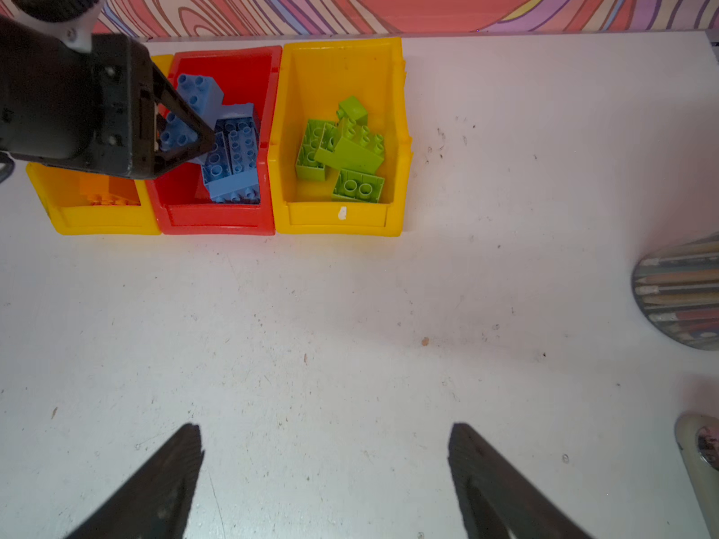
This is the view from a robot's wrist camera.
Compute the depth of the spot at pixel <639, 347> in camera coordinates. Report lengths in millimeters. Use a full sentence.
Along the camera's viewing axis, the spot at pixel <639, 347> is 291 mm out.
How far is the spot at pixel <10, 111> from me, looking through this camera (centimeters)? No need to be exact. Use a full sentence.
The z-distance from the camera to the spot at pixel <10, 111> is 12 cm.
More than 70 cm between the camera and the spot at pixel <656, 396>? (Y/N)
N
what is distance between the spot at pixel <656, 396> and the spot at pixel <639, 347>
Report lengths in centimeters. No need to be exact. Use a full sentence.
Between the spot at pixel <656, 396> and the spot at pixel <639, 347>, the distance is 4 cm.
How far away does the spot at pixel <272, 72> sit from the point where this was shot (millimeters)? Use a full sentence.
The spot at pixel <272, 72> has a depth from the camera of 303 mm.
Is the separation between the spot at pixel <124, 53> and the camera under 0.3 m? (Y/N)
Y
